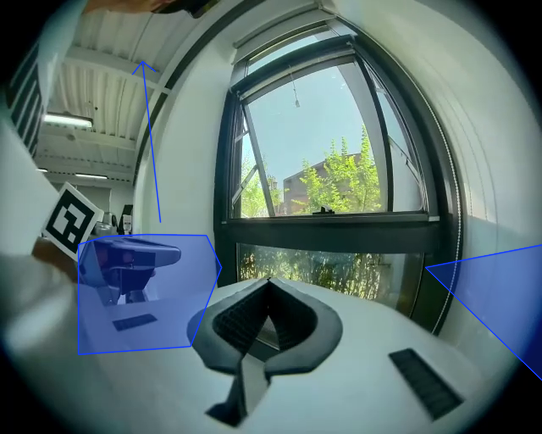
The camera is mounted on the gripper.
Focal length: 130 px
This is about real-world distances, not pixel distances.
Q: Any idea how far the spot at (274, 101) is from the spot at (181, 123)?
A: 50.4 cm
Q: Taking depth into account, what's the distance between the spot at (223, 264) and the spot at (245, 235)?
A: 19.9 cm
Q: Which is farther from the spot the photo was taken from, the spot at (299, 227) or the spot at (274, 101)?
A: the spot at (274, 101)
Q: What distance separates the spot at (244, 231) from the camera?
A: 48.5 cm
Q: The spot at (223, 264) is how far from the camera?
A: 55.3 cm
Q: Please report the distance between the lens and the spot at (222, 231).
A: 54.5 cm
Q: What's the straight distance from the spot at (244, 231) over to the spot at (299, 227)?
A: 21.9 cm
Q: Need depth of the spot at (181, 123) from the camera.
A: 38.6 cm
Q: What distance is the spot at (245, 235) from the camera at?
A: 48.4 cm
